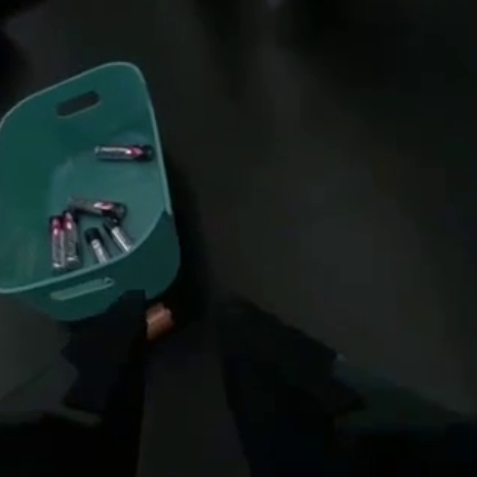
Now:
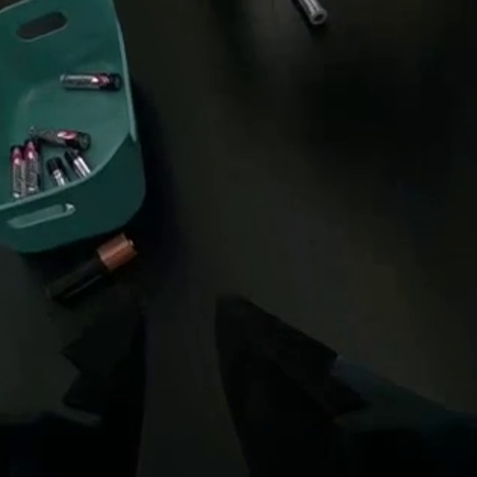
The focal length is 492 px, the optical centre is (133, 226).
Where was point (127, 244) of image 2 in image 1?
[165, 313]
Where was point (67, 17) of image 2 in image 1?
[100, 95]
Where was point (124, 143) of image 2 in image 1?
[161, 218]
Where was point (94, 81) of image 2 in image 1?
[128, 152]
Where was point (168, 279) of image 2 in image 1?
[206, 347]
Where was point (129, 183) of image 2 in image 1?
[165, 255]
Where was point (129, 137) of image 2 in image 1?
[165, 211]
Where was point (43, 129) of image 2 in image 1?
[80, 199]
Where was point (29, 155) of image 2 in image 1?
[67, 225]
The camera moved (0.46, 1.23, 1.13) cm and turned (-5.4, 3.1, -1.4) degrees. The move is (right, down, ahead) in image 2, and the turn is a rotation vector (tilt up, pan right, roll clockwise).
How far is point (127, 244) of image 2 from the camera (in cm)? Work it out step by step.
Same point in image 1: (165, 313)
Lens distortion: small
Without the rotation = (165, 313) rotated by (5.4, -3.1, 1.4) degrees = (137, 266)
Shift in y = 266 − 244 = 22 px
Pixels from centre = 266 − 226 = 40 px
Depth = (focal length × move down − pixels from centre × move ahead) / shift = (492 × 1.23 − 40 × 1.13) / 22 = (605.16 − 45.2) / 22 = 559.96 / 22 = 25.5 cm
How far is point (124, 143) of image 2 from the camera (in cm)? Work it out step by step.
Same point in image 1: (161, 218)
Lens distortion: small
Without the rotation = (161, 218) rotated by (5.4, -3.1, 1.4) degrees = (135, 172)
Shift in y = 172 − 143 = 29 px
Pixels from centre = 172 − 226 = -54 px
Depth = (focal length × move down − pixels from centre × move ahead) / shift = (492 × 1.23 − (-54) × 1.13) / 29 = (605.16 − (-61.02)) / 29 = 666.18 / 29 = 23.0 cm
